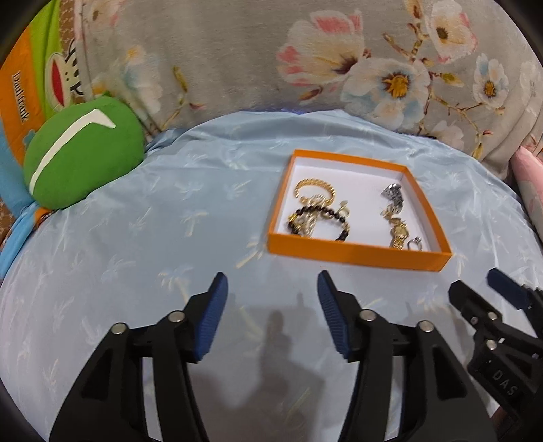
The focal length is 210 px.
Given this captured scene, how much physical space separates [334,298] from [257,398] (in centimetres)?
10.1

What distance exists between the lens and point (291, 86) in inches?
14.75

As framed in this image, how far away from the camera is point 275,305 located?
17.1cm

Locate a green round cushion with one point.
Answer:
(81, 156)

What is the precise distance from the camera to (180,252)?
0.711ft

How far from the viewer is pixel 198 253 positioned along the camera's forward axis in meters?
0.22

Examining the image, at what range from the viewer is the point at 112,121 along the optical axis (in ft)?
1.14

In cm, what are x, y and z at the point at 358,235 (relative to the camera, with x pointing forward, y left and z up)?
(23.4, -10.4, -1.8)

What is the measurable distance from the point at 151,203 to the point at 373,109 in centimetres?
48.5

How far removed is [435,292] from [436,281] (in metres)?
0.02

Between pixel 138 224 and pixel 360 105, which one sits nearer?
pixel 138 224

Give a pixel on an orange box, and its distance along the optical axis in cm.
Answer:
(353,253), 19.0 cm

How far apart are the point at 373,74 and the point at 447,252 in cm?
37.3

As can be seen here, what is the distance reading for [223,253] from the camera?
217 millimetres

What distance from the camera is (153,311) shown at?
15.9 centimetres

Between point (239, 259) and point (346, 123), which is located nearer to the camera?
point (239, 259)

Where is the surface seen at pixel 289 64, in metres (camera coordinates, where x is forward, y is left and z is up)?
(0.334, -0.036, 0.314)

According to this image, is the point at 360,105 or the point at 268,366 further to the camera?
the point at 360,105

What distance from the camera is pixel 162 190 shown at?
12.24 inches
